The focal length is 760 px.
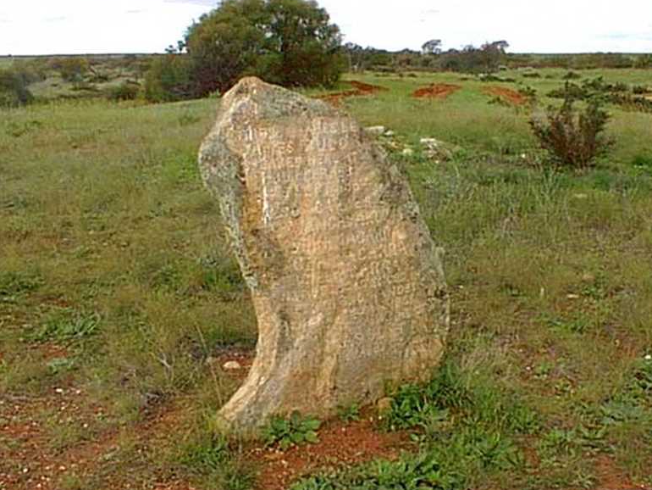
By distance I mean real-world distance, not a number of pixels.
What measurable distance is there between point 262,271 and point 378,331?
0.52 m

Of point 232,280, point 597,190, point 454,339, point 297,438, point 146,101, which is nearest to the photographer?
point 297,438

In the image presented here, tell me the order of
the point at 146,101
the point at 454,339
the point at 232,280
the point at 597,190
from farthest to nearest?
the point at 146,101
the point at 597,190
the point at 232,280
the point at 454,339

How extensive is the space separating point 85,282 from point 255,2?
67.7 ft

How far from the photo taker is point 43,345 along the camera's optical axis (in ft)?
12.5

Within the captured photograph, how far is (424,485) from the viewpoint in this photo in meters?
2.47

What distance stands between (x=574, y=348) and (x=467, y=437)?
1.19m

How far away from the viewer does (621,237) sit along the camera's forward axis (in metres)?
5.47

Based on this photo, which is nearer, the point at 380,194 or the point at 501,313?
the point at 380,194

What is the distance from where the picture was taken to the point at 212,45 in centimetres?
2262

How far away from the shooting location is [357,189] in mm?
2931

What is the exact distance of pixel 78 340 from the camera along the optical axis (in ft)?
12.6

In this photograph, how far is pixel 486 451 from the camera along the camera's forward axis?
2.65m

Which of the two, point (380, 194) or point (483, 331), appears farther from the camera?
point (483, 331)

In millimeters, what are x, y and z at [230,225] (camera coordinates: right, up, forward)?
(-365, 73, 2897)

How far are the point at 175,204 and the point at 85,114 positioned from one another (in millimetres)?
7414

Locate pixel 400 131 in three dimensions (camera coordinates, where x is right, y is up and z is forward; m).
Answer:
(1.02, 1.54, 10.30)

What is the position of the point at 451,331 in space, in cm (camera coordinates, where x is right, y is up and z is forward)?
(64, -44, 381)

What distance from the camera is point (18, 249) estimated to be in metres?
5.35

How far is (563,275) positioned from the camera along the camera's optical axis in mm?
4590

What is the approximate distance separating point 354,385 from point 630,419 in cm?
110

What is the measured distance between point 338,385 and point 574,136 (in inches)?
230

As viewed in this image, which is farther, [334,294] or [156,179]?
[156,179]
